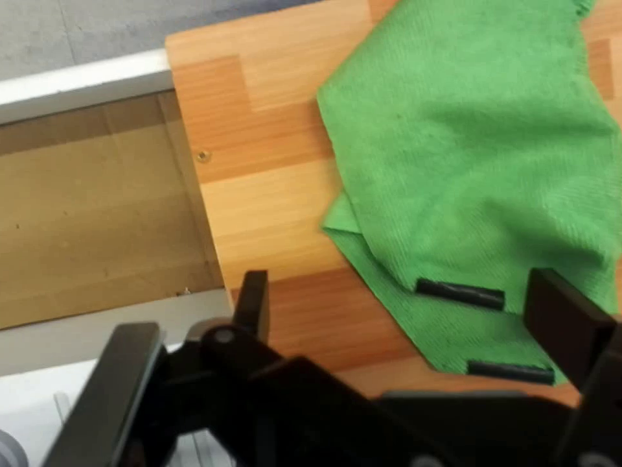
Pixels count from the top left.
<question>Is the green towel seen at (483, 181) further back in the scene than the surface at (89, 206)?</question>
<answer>no</answer>
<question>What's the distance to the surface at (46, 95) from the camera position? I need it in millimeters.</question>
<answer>266 mm</answer>
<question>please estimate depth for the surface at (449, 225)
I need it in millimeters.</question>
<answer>249 mm</answer>
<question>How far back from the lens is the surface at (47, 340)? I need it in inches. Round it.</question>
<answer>13 in</answer>
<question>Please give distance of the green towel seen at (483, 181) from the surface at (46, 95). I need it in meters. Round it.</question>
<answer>0.24 m</answer>
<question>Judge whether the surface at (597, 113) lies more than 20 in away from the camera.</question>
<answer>no</answer>
